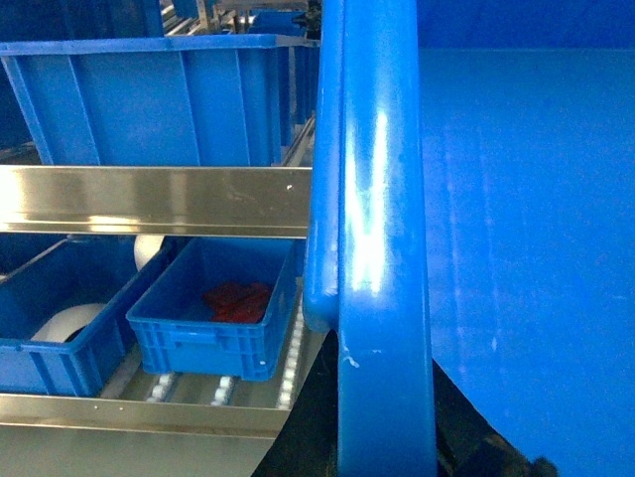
Camera-to-surface at (374,283) range, in centimetres?
I'd estimate 7.1cm.
Which is nearer to us in this shot, the surface at (484,406) or the surface at (288,225)?
The surface at (484,406) is nearer.
Depth-wise, which is further back, the large blue box @ (170,99) or the surface at (226,284)?
My answer is the surface at (226,284).
